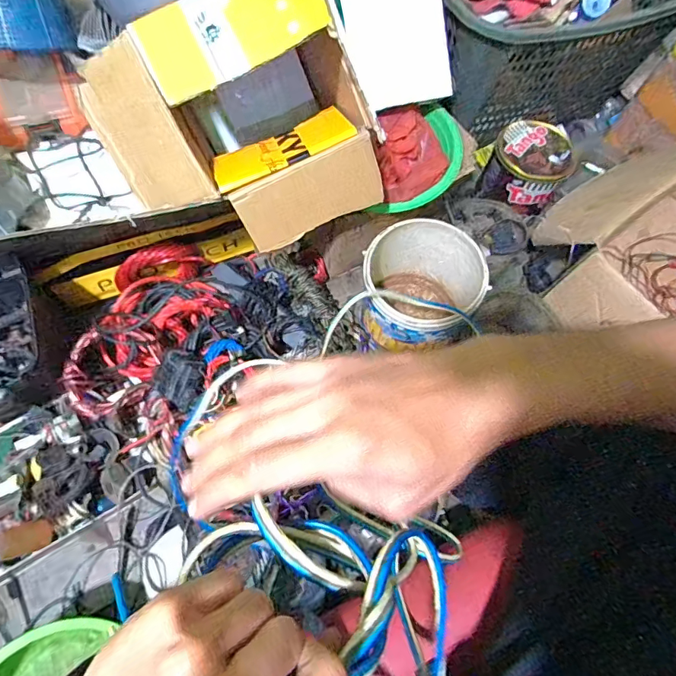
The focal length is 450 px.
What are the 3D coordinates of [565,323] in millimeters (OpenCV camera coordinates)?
(363, -27, 727)

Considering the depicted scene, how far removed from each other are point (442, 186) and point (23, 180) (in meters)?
0.632

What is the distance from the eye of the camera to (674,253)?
0.845 m

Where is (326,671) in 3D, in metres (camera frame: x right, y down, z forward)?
(-0.005, 0.124, 0.178)

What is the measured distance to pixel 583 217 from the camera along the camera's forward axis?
0.718m

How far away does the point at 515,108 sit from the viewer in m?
0.889

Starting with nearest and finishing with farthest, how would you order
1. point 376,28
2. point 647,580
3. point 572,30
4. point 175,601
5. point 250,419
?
1. point 175,601
2. point 250,419
3. point 647,580
4. point 376,28
5. point 572,30

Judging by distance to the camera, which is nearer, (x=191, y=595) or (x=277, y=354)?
(x=191, y=595)

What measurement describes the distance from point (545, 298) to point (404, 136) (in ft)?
1.155

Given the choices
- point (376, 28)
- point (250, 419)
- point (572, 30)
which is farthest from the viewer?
point (572, 30)

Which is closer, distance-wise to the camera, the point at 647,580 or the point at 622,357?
the point at 622,357

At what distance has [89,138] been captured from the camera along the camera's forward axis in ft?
2.250

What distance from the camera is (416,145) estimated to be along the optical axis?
0.749m

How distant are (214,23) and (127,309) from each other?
1.610 feet

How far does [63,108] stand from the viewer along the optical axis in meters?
0.686

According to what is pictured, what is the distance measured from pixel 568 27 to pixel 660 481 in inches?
33.43

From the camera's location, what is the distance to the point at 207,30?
0.441 meters

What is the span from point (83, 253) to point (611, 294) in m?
0.816

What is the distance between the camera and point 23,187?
0.636m

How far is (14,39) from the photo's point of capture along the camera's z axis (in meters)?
0.562

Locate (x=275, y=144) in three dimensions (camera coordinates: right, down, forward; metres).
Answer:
(-0.084, -0.263, 0.590)

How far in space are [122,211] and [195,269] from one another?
0.541 feet
